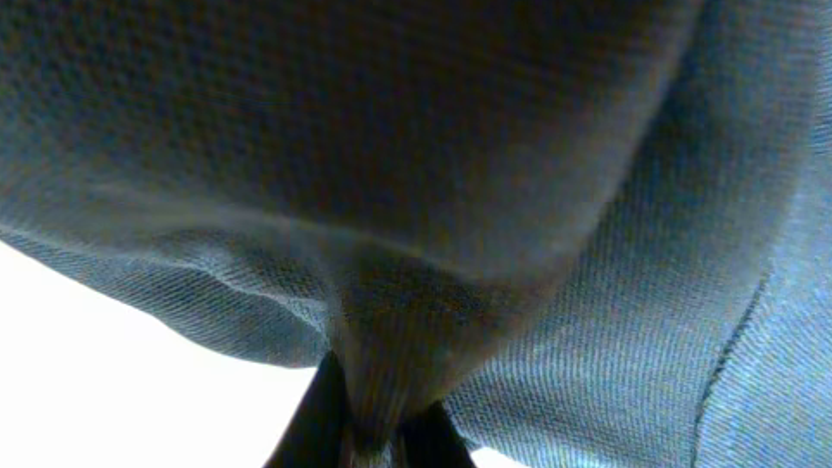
The side offset from the fingertips to the fabric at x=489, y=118 works out to 0.6 in right.
The fabric appears at a camera distance of 3.0 in.
For pointing at the fabric, the required shift in the wrist image is up.
